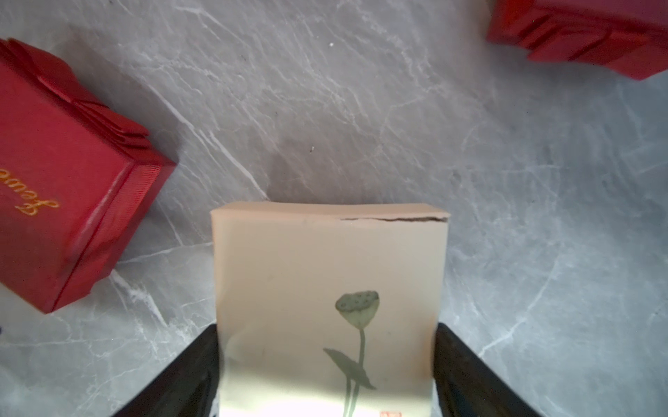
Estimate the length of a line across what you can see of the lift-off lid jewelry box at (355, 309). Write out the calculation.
True size ~ 8.4 cm
Edge pixels: (215, 309), (439, 309)
Apparent size = 439 - 215 = 224 px
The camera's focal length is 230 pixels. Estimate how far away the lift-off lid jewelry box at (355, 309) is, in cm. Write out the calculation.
Depth = focal length * true size / apparent size = 230 * 8.4 / 224 = 8.6 cm
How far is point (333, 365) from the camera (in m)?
0.09
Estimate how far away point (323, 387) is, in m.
0.09
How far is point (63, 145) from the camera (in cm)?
10.1
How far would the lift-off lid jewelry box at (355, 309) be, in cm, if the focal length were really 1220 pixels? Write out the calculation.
Depth = focal length * true size / apparent size = 1220 * 8.4 / 224 = 45.8 cm
